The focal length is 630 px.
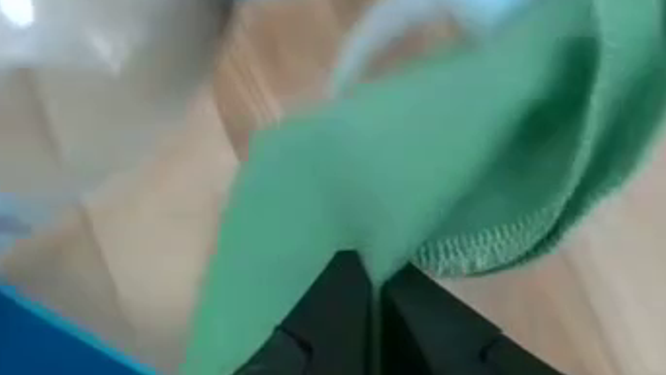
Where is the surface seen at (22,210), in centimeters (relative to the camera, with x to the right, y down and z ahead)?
(-8.6, 0.6, 17.1)

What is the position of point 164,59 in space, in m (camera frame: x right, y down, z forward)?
(-0.050, -0.038, 0.184)

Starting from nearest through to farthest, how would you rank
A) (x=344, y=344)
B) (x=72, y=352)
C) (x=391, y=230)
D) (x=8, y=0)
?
(x=344, y=344)
(x=391, y=230)
(x=72, y=352)
(x=8, y=0)

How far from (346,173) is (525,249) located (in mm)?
35

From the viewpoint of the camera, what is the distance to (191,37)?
0.610ft

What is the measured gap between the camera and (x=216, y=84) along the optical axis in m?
0.184

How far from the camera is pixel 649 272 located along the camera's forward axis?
0.190m

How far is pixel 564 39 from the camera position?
111 mm

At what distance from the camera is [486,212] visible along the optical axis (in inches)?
4.35

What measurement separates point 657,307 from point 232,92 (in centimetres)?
14.0

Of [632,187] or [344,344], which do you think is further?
[632,187]

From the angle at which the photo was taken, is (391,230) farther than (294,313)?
Yes

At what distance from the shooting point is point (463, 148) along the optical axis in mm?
107

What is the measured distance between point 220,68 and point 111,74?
0.103 feet

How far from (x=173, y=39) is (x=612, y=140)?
0.126 meters

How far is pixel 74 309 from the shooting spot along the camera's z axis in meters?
0.168

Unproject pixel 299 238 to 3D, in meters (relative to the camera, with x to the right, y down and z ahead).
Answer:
(-0.006, 0.010, 0.121)

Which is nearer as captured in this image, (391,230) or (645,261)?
(391,230)

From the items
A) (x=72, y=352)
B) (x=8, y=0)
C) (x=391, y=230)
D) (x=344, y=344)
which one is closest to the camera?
(x=344, y=344)

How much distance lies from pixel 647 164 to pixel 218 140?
0.130 m

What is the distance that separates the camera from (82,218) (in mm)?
173

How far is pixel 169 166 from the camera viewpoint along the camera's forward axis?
0.585 feet
